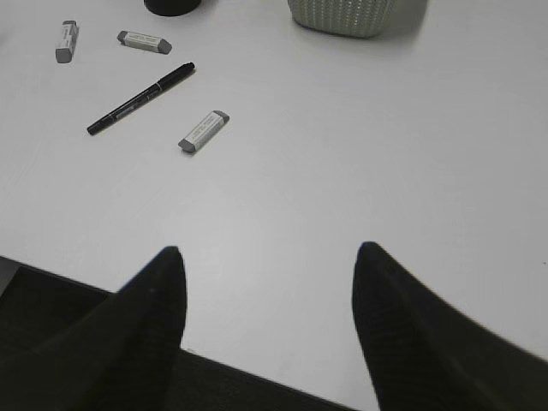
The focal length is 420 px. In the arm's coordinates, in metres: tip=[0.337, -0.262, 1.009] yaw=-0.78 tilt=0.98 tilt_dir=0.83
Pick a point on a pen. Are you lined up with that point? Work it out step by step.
Pen: pixel (180, 73)
Going straight down, the gripper lands at: (284, 385)
Offset right in the image ≈ -0.107 m
Offset up in the image ≈ 0.322 m
Image right, in the arm's axes = (cos(yaw), sin(yaw)) = (cos(-0.78), sin(-0.78)) = (0.711, -0.703)
Image up, in the arm's axes = (-sin(yaw), cos(yaw)) = (0.703, 0.711)
Move = offset right × image right + offset up × image up = -0.107 × (0.711, -0.703) + 0.322 × (0.703, 0.711) = (0.150, 0.304) m
Target = tip + move = (0.337, -0.262) + (0.150, 0.304) = (0.487, 0.042) m
Length of the move = √(0.150² + 0.304²) = 0.339 m
Lined up (within 0.02 m)? 0.339 ≥ 0.02, so no
